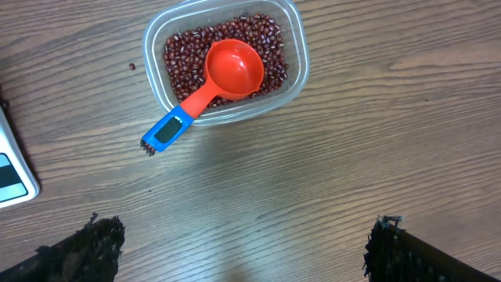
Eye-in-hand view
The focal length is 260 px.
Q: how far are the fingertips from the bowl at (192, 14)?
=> Approx. 22.3 centimetres
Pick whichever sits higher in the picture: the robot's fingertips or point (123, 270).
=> The robot's fingertips
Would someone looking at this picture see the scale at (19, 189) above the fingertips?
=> Yes
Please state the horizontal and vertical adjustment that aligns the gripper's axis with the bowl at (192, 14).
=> Left: 5.6 centimetres / up: 8.0 centimetres
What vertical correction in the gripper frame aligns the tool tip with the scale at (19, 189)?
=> Down: 10.4 centimetres
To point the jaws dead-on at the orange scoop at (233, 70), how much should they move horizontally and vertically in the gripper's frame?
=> Left: 1.7 centimetres / up: 2.5 centimetres
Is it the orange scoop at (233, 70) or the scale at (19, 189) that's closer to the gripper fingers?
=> The orange scoop
